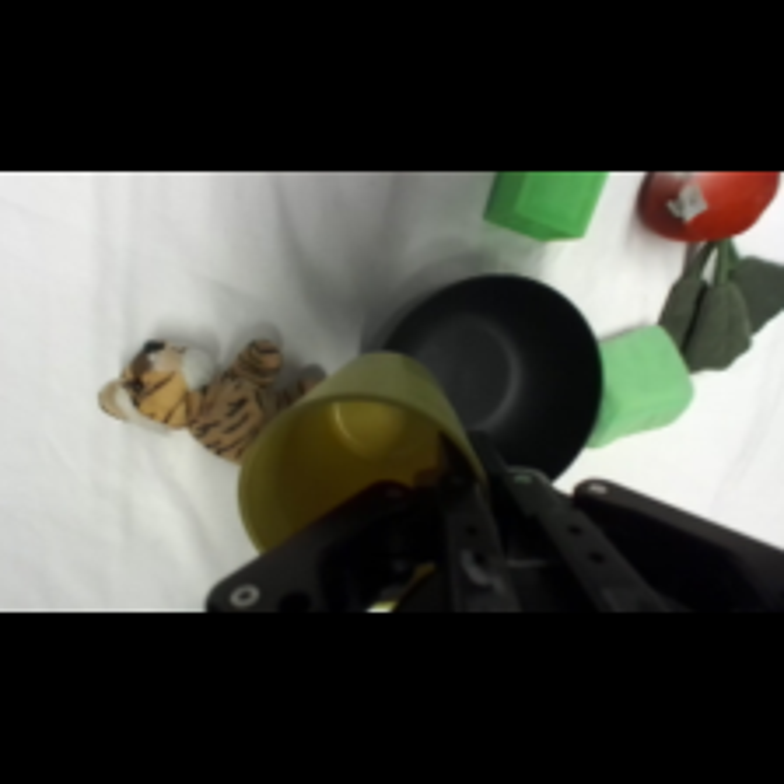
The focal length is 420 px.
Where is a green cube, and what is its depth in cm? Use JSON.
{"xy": [544, 197], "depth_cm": 28.2}
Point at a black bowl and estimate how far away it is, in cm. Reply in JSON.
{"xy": [505, 365], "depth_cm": 36.2}
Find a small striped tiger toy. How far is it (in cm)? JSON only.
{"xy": [201, 393], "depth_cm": 28.9}
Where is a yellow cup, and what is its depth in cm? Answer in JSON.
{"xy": [341, 460], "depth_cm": 19.0}
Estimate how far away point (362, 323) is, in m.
0.336
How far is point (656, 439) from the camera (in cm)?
42.0
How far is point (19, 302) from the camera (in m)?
0.293
